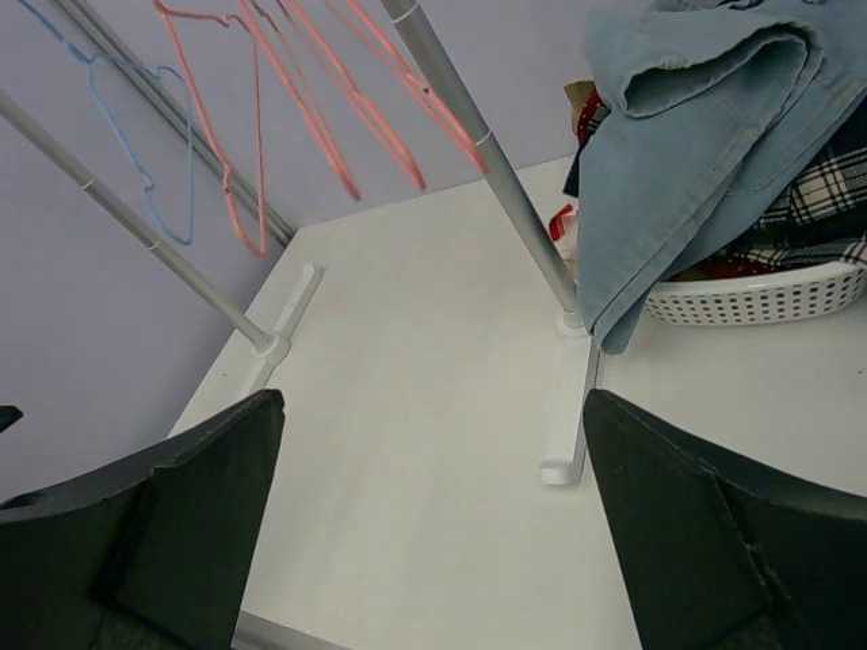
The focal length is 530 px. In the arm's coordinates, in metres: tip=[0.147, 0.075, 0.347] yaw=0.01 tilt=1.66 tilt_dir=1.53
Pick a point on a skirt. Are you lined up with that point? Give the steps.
Skirt: pixel (705, 122)
Where the gripper would land, going straight down: below the picture
Gap right in the picture ≈ 0.156 m
Gap up in the picture ≈ 0.298 m
Picture right, in the arm's axes = (cos(yaw), sin(yaw)) = (cos(0.01), sin(0.01)) = (1.000, 0.010)
Picture up, in the arm's axes = (-sin(yaw), cos(yaw)) = (-0.010, 1.000)
Move = gap right × picture right + gap up × picture up = 0.156 × (1.000, 0.010) + 0.298 × (-0.010, 1.000) = (0.153, 0.300) m
New position = tip + move = (0.147, 0.075) + (0.153, 0.300) = (0.300, 0.375) m
Distance to move = √(0.153² + 0.300²) = 0.337 m
Lined up (within 0.02 m)? 0.337 ≥ 0.02, so no
